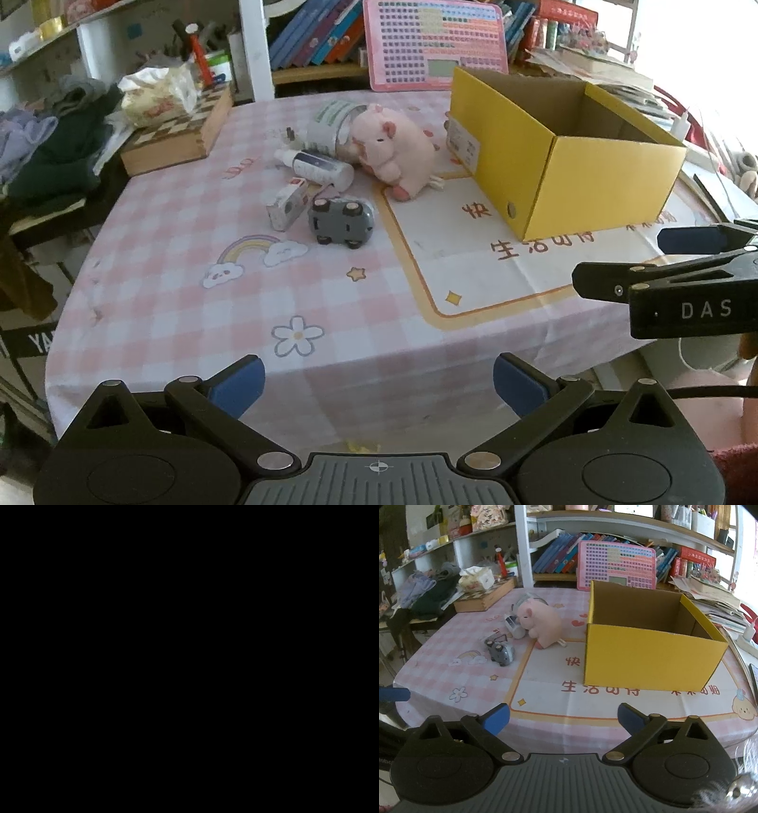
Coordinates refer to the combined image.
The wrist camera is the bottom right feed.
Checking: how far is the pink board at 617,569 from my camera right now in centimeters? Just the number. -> 60.2
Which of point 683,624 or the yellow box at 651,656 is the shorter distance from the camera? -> yellow box at 651,656
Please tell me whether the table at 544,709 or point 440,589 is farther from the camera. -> point 440,589
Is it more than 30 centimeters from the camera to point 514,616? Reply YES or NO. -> YES
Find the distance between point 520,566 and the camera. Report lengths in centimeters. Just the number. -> 71.9
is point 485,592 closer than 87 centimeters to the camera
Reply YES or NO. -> YES
